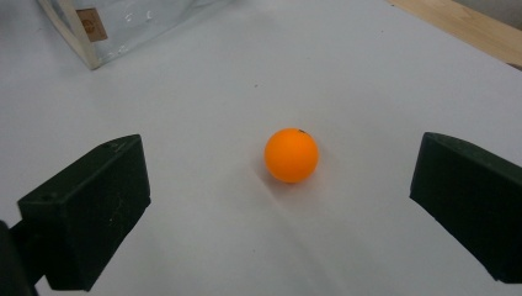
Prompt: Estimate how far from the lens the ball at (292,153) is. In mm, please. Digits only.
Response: 186

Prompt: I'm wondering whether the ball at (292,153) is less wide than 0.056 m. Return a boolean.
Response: true

